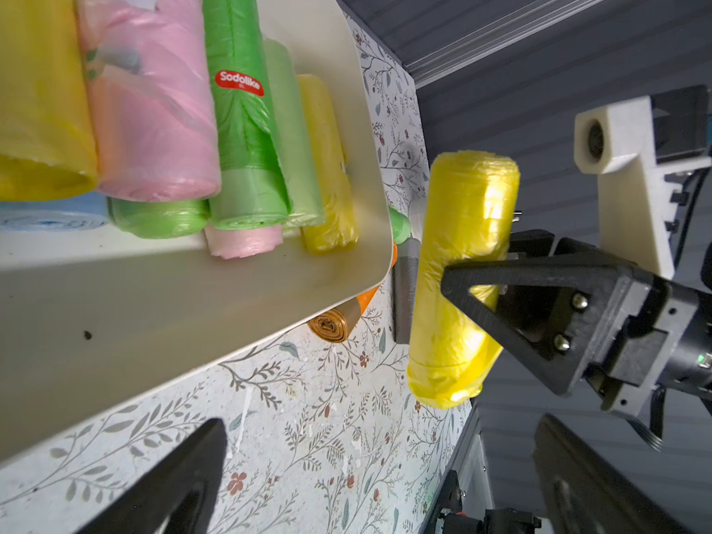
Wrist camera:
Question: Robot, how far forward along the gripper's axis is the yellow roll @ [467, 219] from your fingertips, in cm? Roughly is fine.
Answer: Roughly 8 cm

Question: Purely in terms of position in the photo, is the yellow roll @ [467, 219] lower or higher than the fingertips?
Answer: Higher

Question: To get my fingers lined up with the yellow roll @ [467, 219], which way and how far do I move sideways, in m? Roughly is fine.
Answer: Right: 0.04 m

